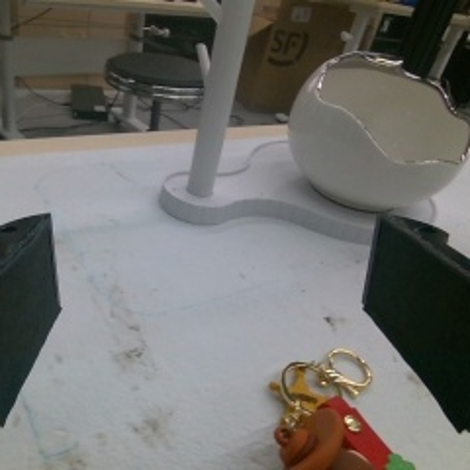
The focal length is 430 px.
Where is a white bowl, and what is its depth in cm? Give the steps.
Position in the image: (351, 161)
Edge pixels: (301, 89), (448, 183)
Span in pixels = √((448 − 301)² + (183 − 89)²) = 174 px
Actual span ≈ 12.8 cm
Depth = focal length × actual span / span in pixels = 430 × 12.8 / 174 = 31.6 cm
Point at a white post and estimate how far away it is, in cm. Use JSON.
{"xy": [234, 28], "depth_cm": 26.0}
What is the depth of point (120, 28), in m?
1.762
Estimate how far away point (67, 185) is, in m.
0.329
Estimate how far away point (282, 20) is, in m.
2.318
